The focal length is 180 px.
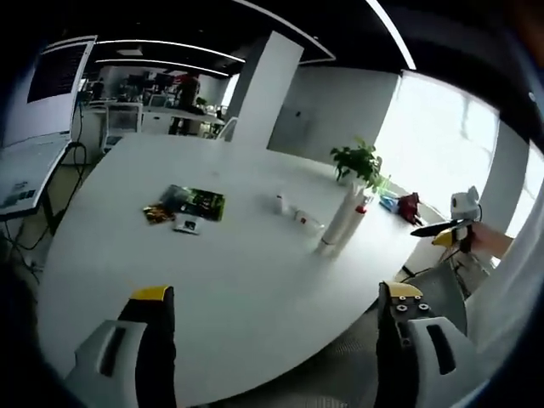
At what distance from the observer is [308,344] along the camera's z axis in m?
0.195

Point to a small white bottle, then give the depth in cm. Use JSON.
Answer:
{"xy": [278, 204], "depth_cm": 55.8}

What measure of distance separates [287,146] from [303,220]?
11.274 feet

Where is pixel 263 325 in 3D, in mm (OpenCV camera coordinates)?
(-17, 168, 208)

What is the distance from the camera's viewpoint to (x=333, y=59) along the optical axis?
8.448 ft

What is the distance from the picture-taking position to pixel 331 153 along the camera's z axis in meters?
1.147

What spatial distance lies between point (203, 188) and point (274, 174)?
40.7cm

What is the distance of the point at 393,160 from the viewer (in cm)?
216.2

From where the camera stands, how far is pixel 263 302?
0.244 meters

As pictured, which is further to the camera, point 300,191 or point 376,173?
point 376,173

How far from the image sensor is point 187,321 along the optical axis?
172 millimetres

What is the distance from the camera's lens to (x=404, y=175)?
6.743 ft

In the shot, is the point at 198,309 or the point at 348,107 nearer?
the point at 198,309

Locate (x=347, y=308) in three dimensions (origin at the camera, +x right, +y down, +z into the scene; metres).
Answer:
(0.132, 0.192, 0.273)

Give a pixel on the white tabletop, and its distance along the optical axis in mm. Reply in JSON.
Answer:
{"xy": [213, 280], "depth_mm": 249}

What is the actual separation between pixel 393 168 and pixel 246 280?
2676 mm

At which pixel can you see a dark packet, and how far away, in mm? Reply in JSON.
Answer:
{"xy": [195, 202], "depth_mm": 406}

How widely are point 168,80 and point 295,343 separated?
17.611 ft

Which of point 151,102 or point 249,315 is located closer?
point 249,315

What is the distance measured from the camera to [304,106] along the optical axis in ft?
10.802
